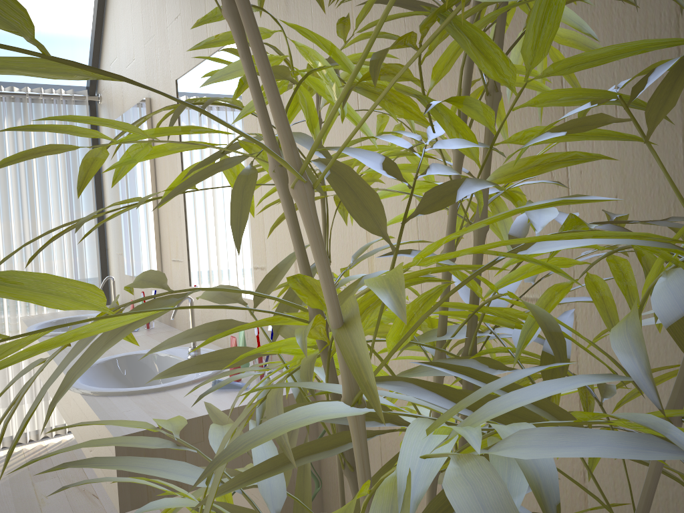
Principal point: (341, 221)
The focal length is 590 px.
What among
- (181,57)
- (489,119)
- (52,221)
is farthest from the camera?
(52,221)

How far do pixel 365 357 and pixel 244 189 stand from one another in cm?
22

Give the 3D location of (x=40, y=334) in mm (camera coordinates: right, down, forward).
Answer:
(-146, 55, 286)

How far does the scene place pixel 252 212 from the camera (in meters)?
0.57

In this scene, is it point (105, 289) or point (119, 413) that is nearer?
point (119, 413)

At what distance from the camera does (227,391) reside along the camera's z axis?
1649 millimetres

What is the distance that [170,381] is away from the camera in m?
2.07

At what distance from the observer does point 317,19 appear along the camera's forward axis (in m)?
1.50

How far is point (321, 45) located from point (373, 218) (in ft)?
0.57

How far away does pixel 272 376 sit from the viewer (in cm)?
177

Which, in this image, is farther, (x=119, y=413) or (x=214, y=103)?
(x=119, y=413)

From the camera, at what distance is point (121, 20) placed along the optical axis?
10.3ft

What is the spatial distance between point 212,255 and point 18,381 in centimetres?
198

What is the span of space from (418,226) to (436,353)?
757mm

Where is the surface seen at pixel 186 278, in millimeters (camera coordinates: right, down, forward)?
(-658, 245, 2504)

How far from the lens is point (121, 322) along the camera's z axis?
1.06 ft

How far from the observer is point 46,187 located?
11.5 ft

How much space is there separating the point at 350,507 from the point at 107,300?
3.91 m

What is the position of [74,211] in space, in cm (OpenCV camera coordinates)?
(-165, -6, 364)

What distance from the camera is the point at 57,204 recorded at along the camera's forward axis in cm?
355

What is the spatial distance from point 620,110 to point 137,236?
264cm

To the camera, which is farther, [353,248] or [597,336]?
[353,248]

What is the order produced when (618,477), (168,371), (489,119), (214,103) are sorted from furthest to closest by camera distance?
(618,477) → (214,103) → (168,371) → (489,119)
